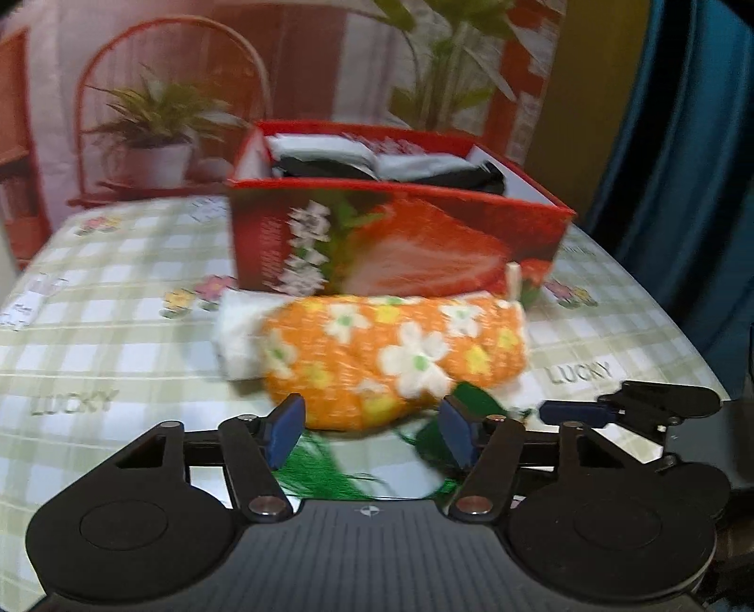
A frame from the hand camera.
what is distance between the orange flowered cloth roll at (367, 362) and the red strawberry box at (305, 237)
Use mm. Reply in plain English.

The distance of the orange flowered cloth roll at (367, 362) from the red strawberry box at (305, 237) is about 103 mm.

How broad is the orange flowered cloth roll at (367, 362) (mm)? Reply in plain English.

The estimated width of the orange flowered cloth roll at (367, 362) is 88 mm.

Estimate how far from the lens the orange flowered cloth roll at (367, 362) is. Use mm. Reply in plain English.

The orange flowered cloth roll at (367, 362) is at a depth of 234 mm.

